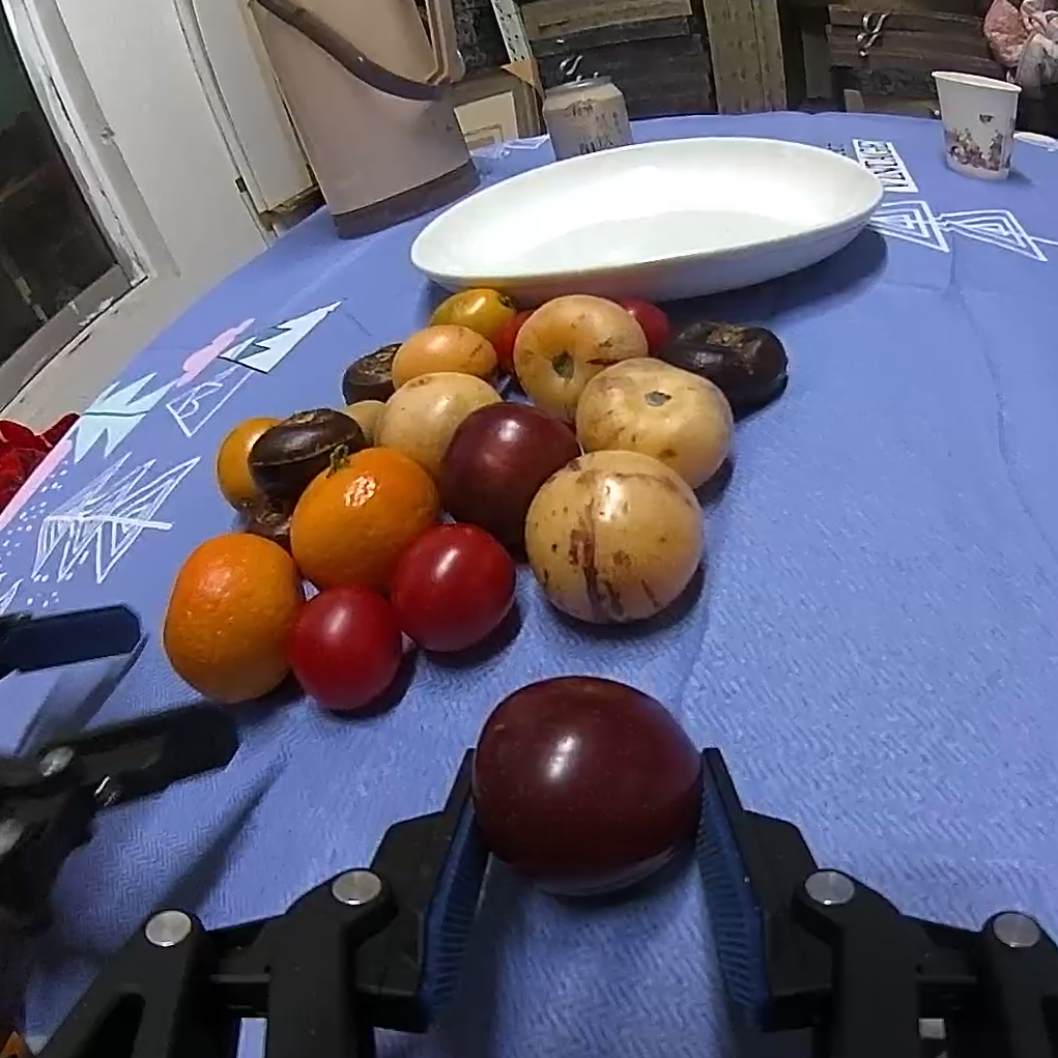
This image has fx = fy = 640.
So the gripper opens to 1.7 cm. Is the dark red plum narrow enough for it? (Y/N)
N
Is the dark red plum down or up from the white dish at (653, 207), going by the image?
down
If the robot picked up the white dish at (653, 207) and carried it to the dark red plum, would that object end up farther from the camera or closer to it than where it started?
closer
